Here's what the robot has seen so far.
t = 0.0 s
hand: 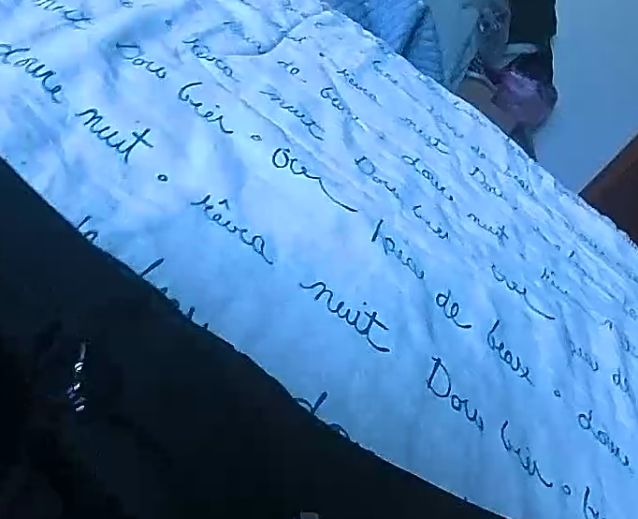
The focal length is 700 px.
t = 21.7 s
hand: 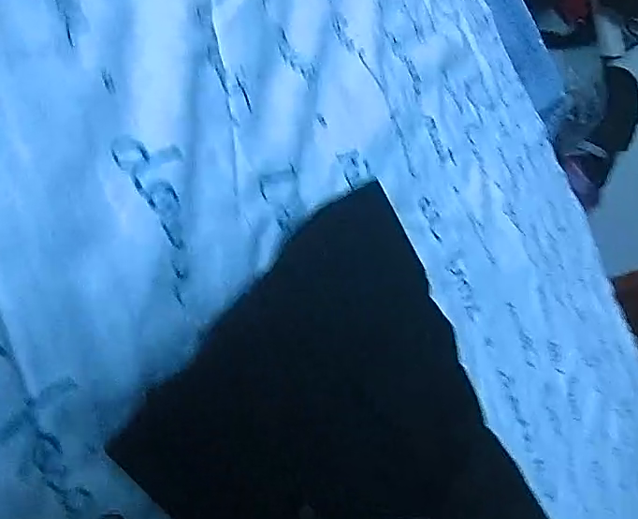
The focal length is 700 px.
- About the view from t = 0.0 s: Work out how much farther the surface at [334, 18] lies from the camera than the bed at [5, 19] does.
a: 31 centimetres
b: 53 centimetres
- a
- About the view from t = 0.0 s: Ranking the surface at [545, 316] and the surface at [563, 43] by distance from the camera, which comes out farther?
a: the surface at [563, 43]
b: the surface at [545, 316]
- a
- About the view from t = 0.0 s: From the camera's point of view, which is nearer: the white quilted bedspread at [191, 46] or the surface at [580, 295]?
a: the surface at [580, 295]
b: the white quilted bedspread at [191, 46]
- b
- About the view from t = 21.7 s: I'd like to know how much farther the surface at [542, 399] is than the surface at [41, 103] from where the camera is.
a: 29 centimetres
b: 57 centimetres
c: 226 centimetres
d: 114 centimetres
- a
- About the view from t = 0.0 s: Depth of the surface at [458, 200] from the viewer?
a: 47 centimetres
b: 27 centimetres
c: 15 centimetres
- a
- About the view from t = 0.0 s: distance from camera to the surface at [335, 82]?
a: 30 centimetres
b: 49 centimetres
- b
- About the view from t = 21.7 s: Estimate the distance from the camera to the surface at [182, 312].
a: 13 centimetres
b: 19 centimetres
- b
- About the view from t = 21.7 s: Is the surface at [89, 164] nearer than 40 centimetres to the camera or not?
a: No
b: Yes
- b
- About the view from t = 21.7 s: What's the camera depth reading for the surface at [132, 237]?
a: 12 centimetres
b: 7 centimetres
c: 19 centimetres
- c
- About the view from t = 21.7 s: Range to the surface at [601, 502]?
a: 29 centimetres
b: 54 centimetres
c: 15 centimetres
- b
